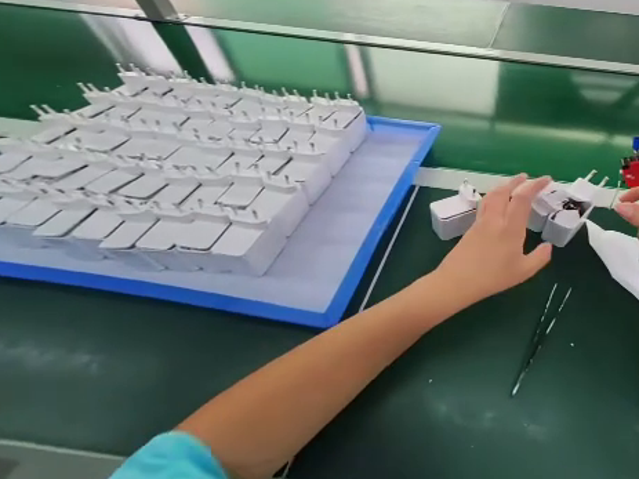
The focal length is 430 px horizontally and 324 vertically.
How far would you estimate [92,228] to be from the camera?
21.28 inches

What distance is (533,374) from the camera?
0.39 metres

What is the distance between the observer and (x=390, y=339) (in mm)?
366

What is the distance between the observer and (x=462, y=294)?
1.153 feet

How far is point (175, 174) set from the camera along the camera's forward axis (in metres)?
0.53

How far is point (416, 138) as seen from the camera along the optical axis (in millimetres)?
556

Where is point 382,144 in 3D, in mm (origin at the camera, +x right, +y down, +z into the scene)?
(71, -160, 584)

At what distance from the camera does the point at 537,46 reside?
4.457ft

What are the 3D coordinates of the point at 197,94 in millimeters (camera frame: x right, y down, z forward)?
(-162, -255, 648)

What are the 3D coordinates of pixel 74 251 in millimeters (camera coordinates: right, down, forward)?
(-228, 3, 596)

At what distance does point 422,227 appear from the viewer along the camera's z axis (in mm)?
537

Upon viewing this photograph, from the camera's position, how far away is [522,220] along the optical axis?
34.6 centimetres
